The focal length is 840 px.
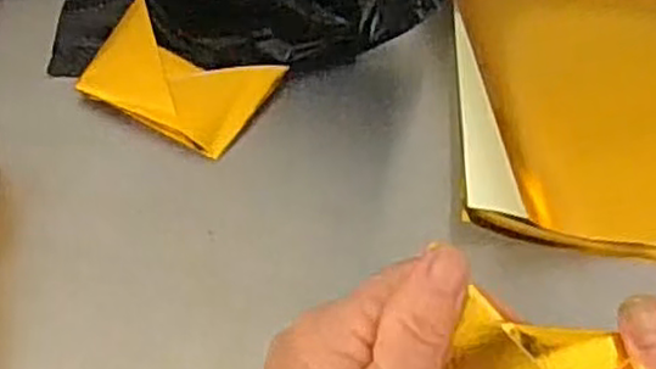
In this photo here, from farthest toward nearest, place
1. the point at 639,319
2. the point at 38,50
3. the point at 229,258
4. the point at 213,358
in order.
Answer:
the point at 38,50 → the point at 229,258 → the point at 213,358 → the point at 639,319

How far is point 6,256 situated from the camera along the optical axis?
39.8 cm

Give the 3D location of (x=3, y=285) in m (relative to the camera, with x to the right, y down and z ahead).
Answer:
(-0.155, 0.049, 0.388)

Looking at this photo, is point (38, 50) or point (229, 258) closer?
point (229, 258)

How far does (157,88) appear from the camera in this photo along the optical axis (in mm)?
454

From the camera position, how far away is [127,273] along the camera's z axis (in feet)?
1.288

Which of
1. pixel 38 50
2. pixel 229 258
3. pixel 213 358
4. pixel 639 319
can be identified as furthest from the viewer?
pixel 38 50

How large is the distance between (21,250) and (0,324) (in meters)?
0.041

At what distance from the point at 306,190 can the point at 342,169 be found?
2.5cm

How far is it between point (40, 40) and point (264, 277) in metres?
0.214

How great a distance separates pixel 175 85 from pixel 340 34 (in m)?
0.106

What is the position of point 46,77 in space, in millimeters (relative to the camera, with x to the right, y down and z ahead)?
(-164, -62, 471)

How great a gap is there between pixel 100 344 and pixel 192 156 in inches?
4.57

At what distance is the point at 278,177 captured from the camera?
1.455 feet

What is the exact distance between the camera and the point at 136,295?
386 millimetres

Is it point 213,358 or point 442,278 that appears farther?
point 213,358

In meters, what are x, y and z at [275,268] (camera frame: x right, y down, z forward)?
(-0.026, 0.040, 0.403)

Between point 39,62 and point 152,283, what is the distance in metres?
0.172

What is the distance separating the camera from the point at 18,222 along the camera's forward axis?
16.16 inches

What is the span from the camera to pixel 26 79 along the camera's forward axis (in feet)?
1.538

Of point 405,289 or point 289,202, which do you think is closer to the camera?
point 405,289

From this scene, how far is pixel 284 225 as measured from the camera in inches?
16.66

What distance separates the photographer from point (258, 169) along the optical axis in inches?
17.49
